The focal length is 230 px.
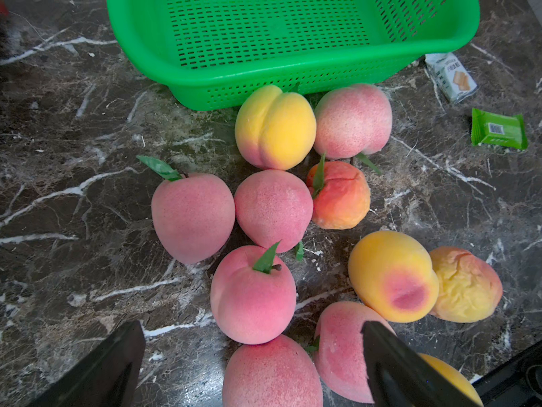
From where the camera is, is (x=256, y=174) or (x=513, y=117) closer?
(x=256, y=174)

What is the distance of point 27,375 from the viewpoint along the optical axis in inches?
7.33

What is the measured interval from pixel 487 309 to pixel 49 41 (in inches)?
21.21

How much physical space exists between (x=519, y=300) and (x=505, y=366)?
8.2cm

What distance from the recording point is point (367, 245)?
0.790ft

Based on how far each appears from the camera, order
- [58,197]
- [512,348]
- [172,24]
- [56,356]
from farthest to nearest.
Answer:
[512,348] > [172,24] > [58,197] > [56,356]

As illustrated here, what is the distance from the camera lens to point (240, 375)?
0.592 feet

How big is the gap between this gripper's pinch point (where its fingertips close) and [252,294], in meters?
0.084

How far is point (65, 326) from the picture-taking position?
0.655 feet

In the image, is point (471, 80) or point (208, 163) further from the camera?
point (471, 80)

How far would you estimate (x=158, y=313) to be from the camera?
0.222m

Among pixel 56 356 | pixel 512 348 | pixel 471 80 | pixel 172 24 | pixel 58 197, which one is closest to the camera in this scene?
pixel 56 356

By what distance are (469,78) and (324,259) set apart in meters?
0.345

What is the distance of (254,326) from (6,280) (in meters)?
0.238

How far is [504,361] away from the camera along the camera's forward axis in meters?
0.310

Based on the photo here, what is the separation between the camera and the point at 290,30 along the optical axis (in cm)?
31.9

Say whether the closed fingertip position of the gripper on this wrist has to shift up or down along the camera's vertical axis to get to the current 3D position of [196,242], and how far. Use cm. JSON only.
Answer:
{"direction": "up", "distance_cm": 2.0}

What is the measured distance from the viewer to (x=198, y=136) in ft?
0.871

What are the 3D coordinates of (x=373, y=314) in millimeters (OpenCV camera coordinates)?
(91, 94, 215)

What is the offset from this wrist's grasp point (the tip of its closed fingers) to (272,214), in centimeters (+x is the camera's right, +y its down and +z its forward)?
(0.9, -4.1, 10.4)

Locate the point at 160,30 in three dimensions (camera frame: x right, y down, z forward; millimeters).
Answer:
(-137, -199, 269)

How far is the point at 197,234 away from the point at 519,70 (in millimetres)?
581

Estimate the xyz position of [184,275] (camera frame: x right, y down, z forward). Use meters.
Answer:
(-0.092, 0.071, 0.235)

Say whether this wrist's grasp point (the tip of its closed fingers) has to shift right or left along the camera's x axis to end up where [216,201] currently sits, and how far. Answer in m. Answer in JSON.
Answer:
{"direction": "left", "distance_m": 0.038}

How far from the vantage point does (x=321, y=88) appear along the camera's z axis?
0.954 feet

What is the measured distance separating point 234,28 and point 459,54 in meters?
0.366
